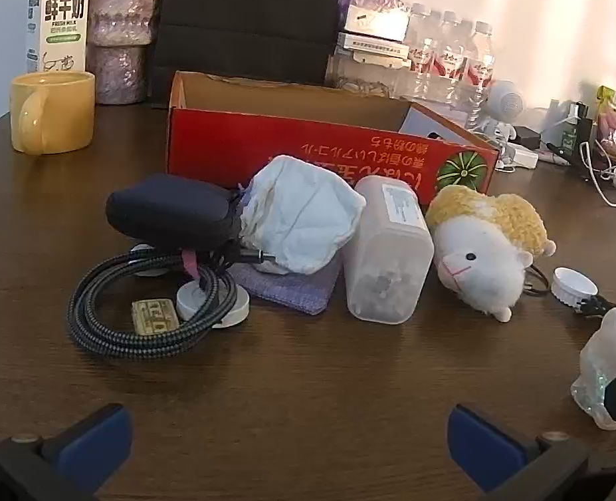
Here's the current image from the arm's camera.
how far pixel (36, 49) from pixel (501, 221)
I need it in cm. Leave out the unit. 61.5
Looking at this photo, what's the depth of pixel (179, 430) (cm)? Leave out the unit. 19.8
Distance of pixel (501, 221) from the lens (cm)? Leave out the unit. 35.5
